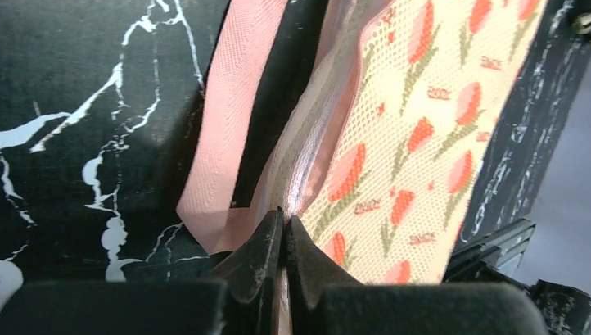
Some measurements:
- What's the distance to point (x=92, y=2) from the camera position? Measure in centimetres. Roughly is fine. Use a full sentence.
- The estimated depth of point (x=92, y=2) from the camera is 10cm.
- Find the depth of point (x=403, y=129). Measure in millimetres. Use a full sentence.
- The range from the camera to point (x=403, y=129) is 188mm.
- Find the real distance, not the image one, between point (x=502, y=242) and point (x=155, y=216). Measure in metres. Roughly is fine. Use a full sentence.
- The direct distance between point (x=502, y=242) and point (x=155, y=216) works out to 0.56m.
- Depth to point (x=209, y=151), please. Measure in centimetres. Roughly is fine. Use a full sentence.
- From the viewpoint of this photo, point (x=209, y=151) is 14cm away.
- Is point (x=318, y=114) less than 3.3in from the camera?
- No
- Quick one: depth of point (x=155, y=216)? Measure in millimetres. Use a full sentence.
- In camera coordinates, point (x=155, y=216) has a depth of 135mm.
